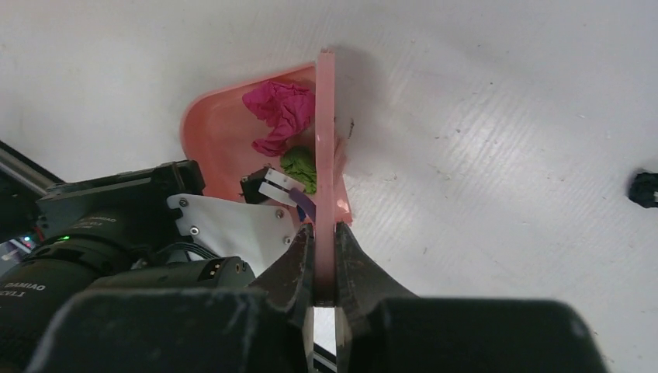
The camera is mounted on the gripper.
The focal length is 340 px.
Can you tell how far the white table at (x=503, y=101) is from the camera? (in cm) 24.5 cm
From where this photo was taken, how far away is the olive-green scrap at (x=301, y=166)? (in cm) 27.5 cm
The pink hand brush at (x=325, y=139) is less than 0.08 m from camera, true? No
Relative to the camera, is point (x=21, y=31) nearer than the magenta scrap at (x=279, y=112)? No
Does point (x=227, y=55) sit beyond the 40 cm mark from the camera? No
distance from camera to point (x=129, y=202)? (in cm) 20.1 cm
